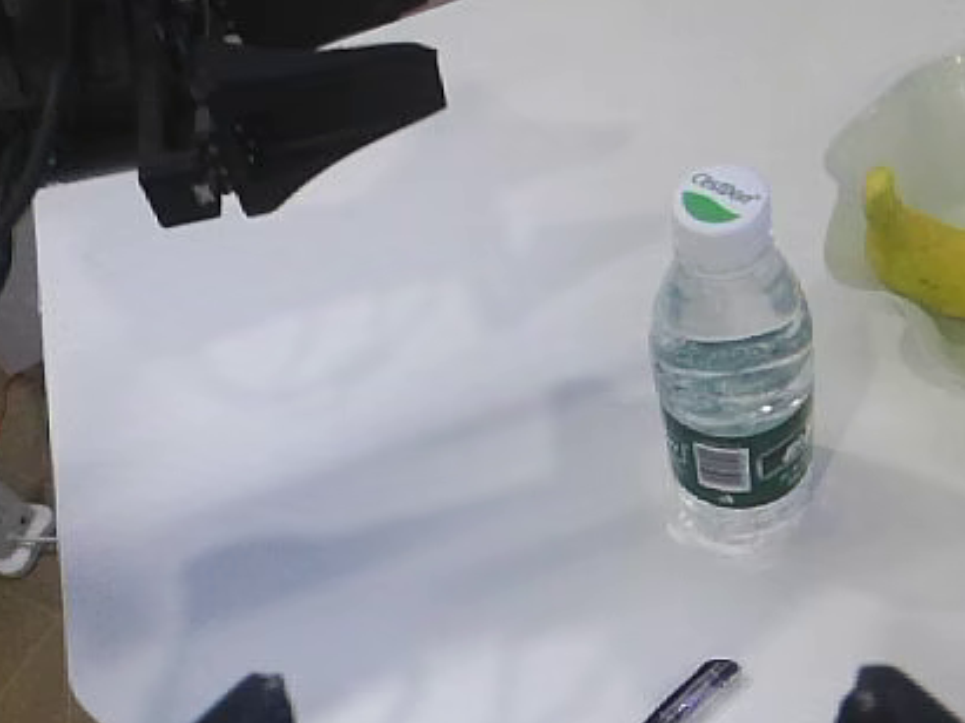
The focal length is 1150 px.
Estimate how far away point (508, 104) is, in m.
0.703
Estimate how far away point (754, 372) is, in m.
0.415
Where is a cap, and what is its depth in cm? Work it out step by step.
Location: (724, 217)
Edges: (719, 168), (726, 271)
Apparent size = √((726 - 719)² + (271 - 168)²) = 103 px
Actual size ≈ 3.5 cm
Depth = focal length × actual size / apparent size = 1150 × 3.5 / 103 = 39.1 cm
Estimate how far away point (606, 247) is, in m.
0.617
